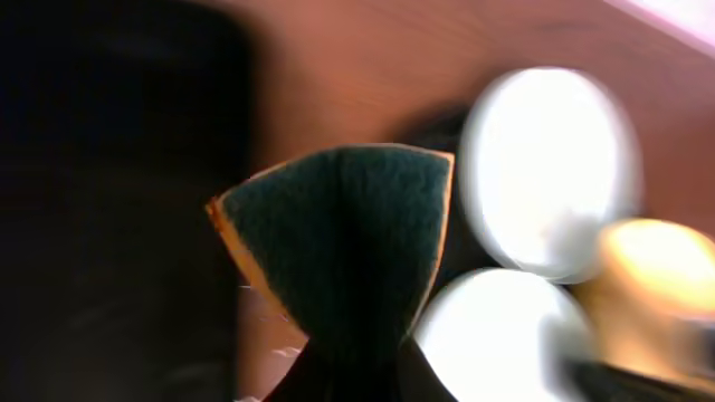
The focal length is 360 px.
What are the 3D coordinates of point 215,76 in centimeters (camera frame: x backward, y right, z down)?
(-24.0, -9.7, -8.3)

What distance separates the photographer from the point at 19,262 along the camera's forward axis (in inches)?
7.15

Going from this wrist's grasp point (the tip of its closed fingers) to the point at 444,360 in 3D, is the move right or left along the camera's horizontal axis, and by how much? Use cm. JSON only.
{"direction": "right", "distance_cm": 6.3}

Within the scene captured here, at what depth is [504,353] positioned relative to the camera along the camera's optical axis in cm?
29.2

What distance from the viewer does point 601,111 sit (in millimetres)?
336

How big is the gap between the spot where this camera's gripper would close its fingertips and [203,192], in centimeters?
16.5

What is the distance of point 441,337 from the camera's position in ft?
0.888

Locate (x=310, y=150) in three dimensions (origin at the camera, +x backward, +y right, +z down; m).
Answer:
(-0.260, -0.036, -0.037)

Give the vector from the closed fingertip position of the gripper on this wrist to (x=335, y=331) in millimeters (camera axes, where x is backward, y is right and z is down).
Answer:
(25, -4, -9)

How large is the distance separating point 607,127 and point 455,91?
15.2 cm

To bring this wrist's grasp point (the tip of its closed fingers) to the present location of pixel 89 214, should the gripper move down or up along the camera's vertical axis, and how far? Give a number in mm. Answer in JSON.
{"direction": "up", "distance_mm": 27}

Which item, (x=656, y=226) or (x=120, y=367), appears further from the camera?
(x=656, y=226)

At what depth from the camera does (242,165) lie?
0.778 feet

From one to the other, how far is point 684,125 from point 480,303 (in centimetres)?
43.8

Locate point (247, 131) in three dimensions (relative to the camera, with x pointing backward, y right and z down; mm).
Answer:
(-242, -76, -47)

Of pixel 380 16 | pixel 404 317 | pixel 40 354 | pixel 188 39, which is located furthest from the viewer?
pixel 380 16

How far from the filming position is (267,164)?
0.244 m

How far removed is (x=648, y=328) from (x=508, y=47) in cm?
30.4

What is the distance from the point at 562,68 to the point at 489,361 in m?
0.322

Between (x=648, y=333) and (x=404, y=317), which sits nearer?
(x=404, y=317)

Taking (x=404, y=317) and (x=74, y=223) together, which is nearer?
(x=404, y=317)

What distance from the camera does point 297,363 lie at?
0.065 metres

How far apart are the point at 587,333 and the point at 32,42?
46.2 cm

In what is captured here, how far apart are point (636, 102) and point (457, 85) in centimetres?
28.5

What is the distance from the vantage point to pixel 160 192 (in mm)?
214

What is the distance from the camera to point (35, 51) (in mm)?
200

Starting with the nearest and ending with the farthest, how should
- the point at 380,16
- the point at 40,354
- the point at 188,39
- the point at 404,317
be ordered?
the point at 404,317, the point at 40,354, the point at 188,39, the point at 380,16
